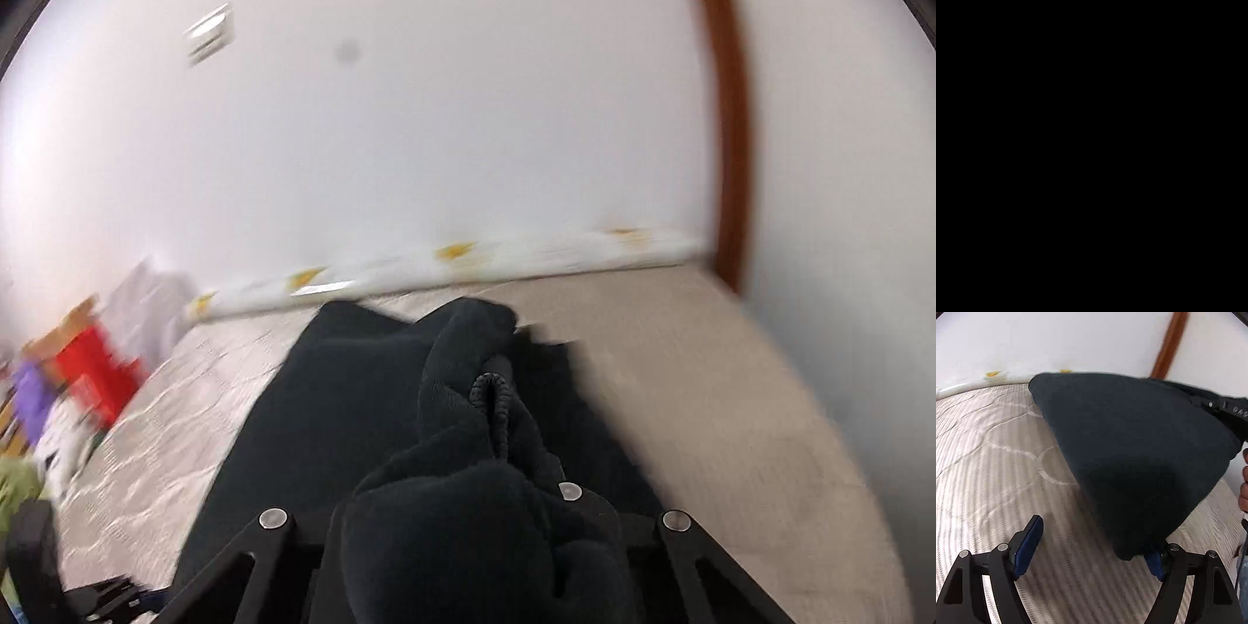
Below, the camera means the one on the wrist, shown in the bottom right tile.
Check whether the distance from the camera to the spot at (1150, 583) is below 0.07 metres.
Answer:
No.
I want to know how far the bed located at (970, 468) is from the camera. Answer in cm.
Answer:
~13.6 centimetres.
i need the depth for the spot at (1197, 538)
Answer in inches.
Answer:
~6.1 inches.
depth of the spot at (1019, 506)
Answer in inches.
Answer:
~5.1 inches.
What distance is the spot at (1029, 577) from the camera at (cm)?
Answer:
~8.7 centimetres.
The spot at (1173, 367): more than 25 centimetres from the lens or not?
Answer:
Yes.
